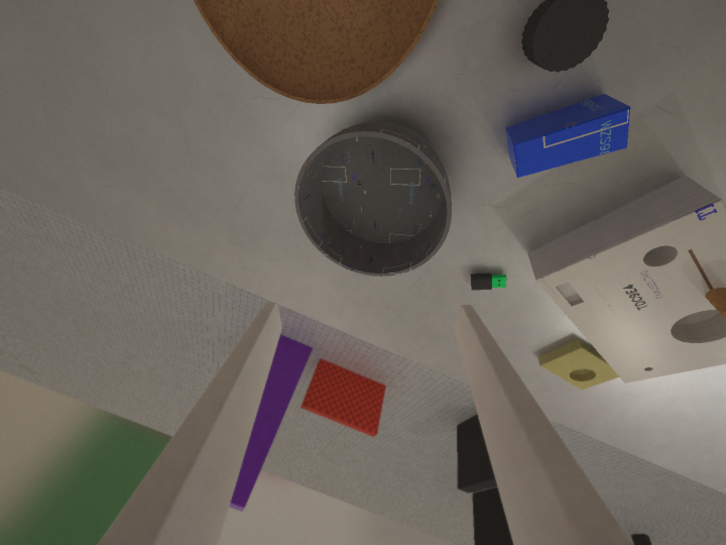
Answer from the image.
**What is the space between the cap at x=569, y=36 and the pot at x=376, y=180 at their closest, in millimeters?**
64

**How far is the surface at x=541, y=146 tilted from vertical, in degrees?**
90

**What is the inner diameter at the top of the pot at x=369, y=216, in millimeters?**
105

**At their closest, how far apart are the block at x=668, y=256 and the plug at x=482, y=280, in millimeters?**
24

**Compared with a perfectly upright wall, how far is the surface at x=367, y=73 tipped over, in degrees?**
54

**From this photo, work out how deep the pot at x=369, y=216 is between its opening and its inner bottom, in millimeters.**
38

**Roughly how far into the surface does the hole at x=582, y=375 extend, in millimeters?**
8

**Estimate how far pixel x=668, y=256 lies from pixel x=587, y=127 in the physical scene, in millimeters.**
112

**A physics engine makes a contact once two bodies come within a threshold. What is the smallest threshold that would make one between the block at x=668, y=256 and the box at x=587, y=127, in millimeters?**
59

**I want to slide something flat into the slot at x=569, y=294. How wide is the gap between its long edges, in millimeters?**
9

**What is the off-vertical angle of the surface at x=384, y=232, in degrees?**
90

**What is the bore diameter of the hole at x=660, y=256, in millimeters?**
17

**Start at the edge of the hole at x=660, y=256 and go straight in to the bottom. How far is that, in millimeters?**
14

